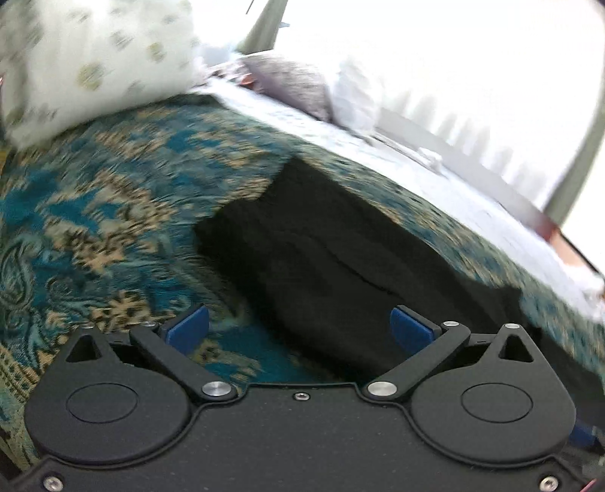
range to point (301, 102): 94.5 cm.
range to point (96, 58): 23.1 cm.
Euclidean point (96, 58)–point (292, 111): 71.8 cm.
